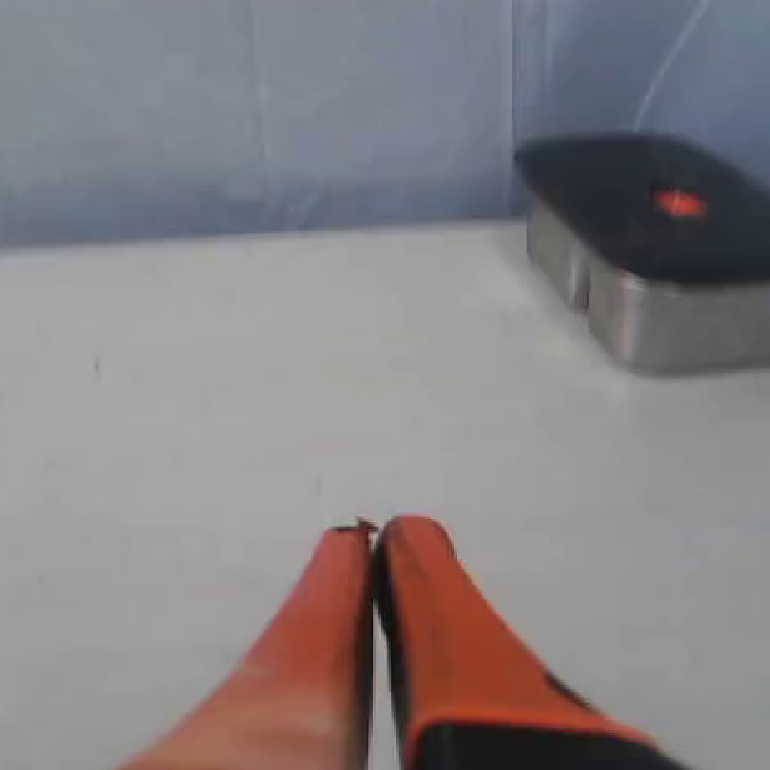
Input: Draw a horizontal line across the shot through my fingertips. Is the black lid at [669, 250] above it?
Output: yes
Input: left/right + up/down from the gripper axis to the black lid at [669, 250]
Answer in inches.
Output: 7.0 in to the right / 1.3 in down
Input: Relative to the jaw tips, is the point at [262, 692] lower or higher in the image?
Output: lower
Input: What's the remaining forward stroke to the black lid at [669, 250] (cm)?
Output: 38.1 cm
